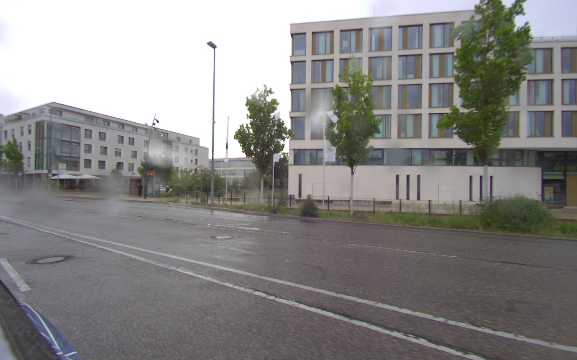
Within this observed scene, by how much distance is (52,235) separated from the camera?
9133mm

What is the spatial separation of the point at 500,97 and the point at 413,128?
1019 inches

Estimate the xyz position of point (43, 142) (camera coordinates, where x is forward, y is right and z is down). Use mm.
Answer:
(54198, -43539, -6431)

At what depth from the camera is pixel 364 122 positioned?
12204 mm

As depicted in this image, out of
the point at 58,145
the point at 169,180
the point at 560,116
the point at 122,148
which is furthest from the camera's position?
the point at 122,148

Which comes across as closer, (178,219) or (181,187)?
(178,219)

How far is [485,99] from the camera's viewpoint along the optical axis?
31.9 ft

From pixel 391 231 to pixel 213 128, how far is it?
12901mm

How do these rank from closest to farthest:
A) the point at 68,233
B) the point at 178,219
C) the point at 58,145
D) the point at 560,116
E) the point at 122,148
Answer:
the point at 68,233
the point at 178,219
the point at 560,116
the point at 58,145
the point at 122,148

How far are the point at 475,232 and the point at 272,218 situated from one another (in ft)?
25.5

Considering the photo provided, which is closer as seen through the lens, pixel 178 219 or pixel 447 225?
pixel 447 225

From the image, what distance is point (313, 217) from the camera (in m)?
12.1

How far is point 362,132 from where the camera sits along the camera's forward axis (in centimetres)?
1249

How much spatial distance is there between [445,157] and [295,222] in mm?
28798

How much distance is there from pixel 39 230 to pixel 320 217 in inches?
396

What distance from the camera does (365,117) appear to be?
12149 mm

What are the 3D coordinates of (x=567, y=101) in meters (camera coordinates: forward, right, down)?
(31.22, 29.53, -7.89)

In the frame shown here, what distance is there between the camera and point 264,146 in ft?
51.6

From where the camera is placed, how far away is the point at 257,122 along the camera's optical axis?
1510 cm

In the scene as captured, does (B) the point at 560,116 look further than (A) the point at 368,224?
Yes

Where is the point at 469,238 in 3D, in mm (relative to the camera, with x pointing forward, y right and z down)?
(9318, 5758, 1788)

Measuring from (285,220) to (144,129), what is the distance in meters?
76.5

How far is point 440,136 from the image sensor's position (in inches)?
1301
